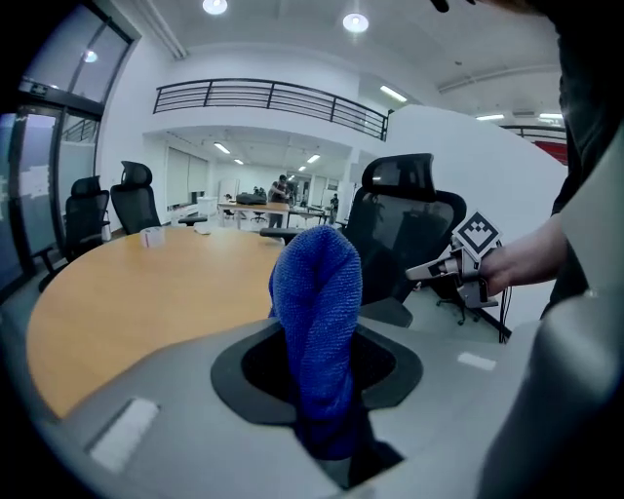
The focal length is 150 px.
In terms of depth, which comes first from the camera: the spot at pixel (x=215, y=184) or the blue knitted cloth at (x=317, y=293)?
blue knitted cloth at (x=317, y=293)
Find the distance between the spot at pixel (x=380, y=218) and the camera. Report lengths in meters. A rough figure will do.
0.6
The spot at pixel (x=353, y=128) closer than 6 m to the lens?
Yes.
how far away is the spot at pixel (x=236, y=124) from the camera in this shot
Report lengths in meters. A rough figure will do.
2.4
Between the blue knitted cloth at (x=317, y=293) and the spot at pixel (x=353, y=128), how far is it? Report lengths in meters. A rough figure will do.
4.4
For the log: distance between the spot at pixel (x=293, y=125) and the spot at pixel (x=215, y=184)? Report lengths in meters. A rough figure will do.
4.6
